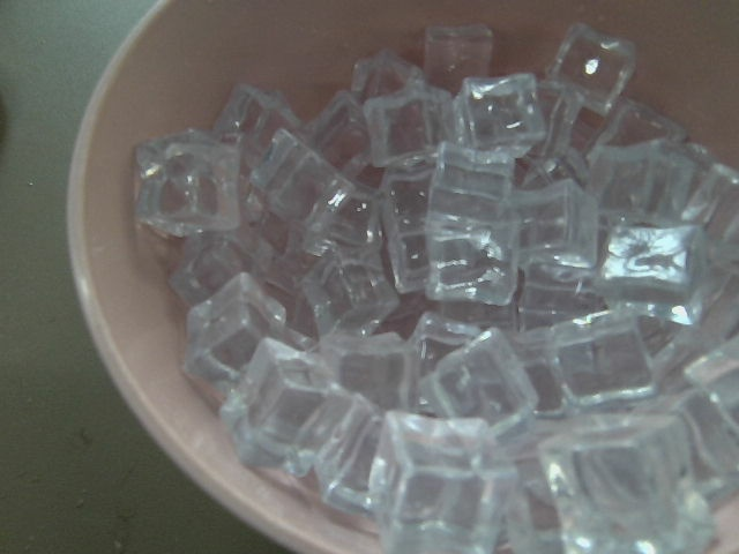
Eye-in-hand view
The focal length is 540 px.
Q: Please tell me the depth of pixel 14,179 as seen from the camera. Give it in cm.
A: 24.0
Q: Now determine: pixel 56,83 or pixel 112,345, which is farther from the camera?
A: pixel 56,83
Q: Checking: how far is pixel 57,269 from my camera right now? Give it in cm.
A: 22.3
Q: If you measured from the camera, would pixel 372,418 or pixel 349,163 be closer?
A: pixel 372,418
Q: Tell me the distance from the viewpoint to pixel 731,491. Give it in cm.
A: 10.5
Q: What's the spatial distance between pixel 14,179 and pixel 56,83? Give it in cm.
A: 5.5
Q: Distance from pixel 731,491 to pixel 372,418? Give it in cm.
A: 7.4
